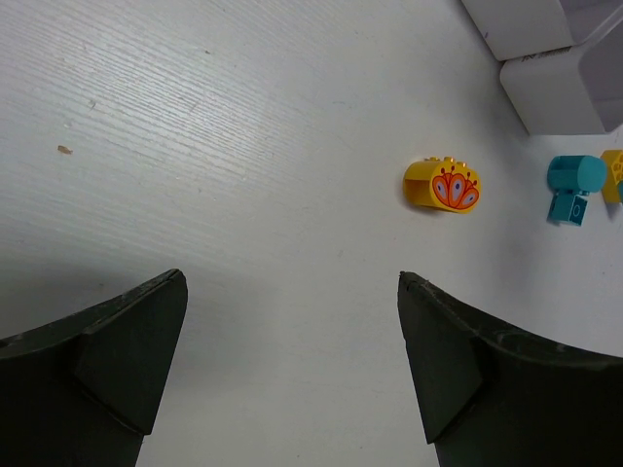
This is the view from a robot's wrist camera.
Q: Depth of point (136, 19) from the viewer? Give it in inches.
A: Looks like 8.4 inches.
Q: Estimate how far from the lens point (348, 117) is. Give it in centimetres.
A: Roughly 29.1 centimetres.
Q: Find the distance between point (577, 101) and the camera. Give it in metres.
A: Approximately 0.331 metres.
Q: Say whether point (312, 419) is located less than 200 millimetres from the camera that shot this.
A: No.
